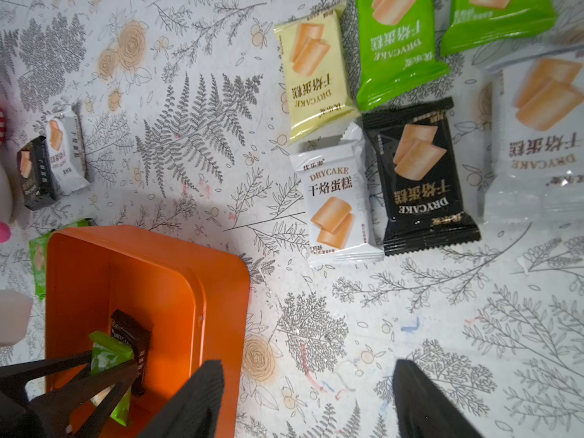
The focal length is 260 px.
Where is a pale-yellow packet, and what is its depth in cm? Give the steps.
Location: (310, 37)
Edge pixels: (284, 76), (344, 68)
Apparent size = √((344 − 284)² + (76 − 68)²) = 61 px
Physical size ≈ 4.3 cm
Depth = focal length × physical size / apparent size = 260 × 4.3 / 61 = 18.3 cm
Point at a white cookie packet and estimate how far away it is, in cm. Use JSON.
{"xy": [550, 182], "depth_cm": 13.8}
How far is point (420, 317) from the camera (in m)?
0.18
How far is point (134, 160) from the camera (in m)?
0.27
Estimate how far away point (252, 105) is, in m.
0.22
